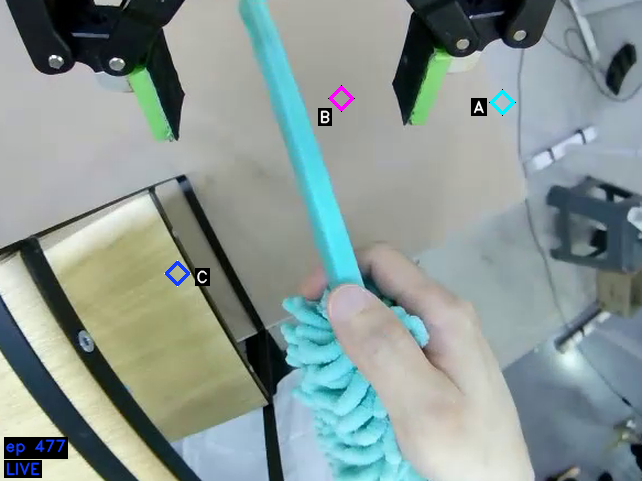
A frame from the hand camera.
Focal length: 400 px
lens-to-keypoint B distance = 17.0 inches.
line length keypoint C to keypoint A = 59.3 inches.
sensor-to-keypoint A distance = 55.4 inches.
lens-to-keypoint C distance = 11.1 inches.
